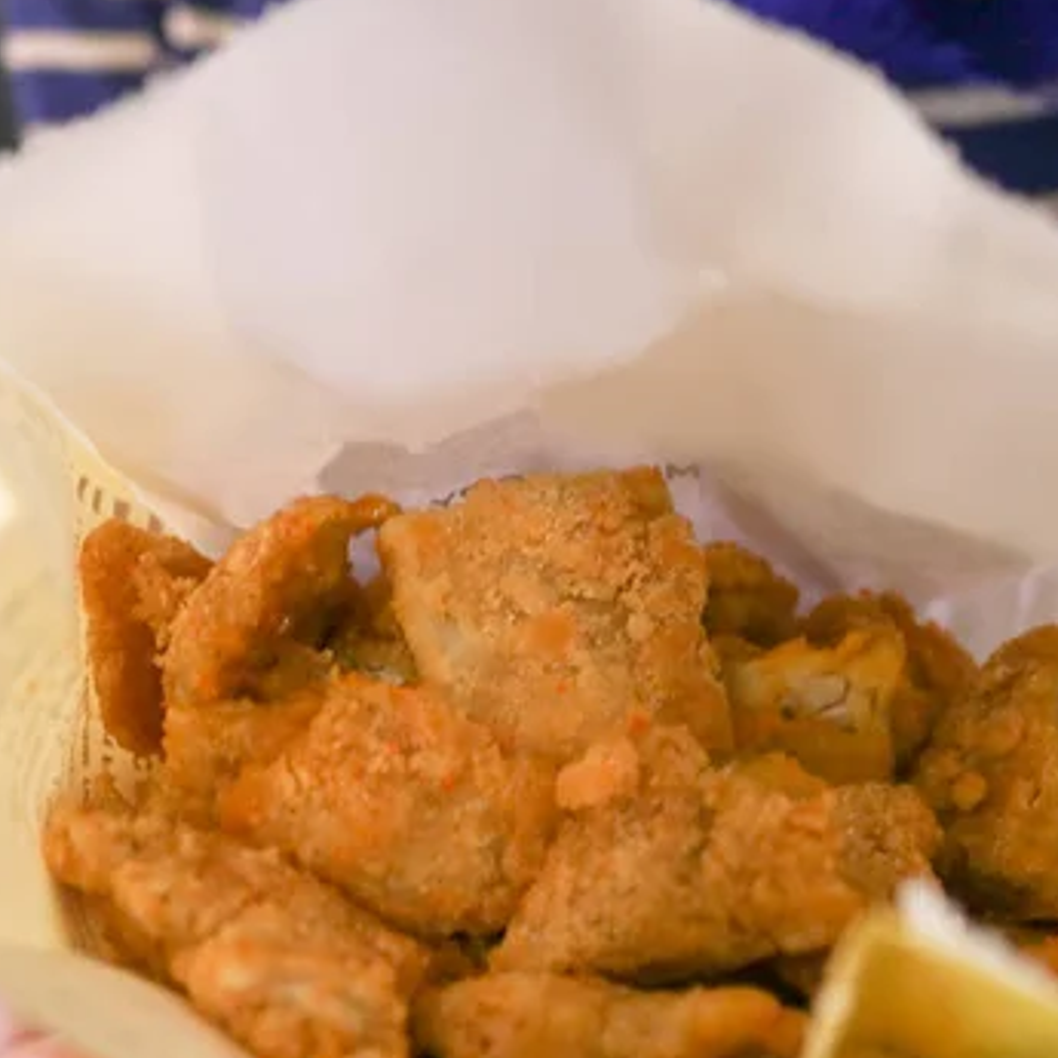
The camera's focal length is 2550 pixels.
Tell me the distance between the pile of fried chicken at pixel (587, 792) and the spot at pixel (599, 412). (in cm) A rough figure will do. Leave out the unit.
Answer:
6
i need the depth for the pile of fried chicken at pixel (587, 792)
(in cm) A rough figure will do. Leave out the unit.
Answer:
26
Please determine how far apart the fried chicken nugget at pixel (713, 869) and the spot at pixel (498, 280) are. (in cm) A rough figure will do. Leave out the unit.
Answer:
8
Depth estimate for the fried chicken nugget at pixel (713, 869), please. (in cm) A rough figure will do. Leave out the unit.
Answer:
25
